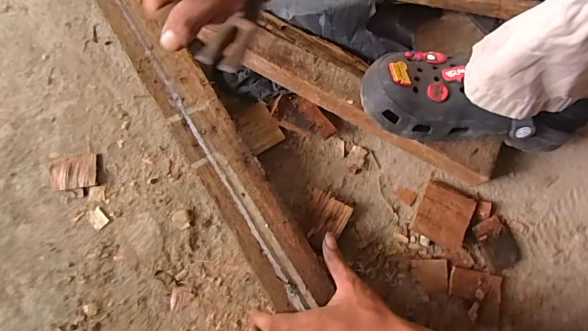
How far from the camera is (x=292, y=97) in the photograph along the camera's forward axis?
48.6 cm

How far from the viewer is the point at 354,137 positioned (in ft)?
1.621

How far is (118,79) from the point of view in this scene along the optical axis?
50.3cm

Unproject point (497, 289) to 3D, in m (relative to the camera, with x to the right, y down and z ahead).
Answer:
(0.234, 0.143, 0.463)

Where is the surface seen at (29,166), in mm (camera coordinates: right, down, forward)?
(-321, 1, 488)

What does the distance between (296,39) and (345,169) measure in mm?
164

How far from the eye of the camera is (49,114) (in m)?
0.496

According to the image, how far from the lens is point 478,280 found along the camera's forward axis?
1.514 feet

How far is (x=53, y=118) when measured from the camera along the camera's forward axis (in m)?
0.495

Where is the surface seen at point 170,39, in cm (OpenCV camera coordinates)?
(-8.5, -8.6, 27.6)

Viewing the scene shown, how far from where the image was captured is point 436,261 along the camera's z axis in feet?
1.526

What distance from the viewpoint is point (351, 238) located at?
47.8cm

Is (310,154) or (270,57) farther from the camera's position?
(310,154)

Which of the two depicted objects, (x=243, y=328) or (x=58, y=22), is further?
(x=58, y=22)

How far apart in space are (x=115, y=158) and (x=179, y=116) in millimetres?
110

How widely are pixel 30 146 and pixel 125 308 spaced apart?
0.751ft

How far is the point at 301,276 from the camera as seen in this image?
0.421m

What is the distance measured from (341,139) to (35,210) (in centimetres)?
37.5

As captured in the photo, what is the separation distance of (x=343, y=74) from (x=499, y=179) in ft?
0.762

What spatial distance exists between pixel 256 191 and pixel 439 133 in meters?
0.203
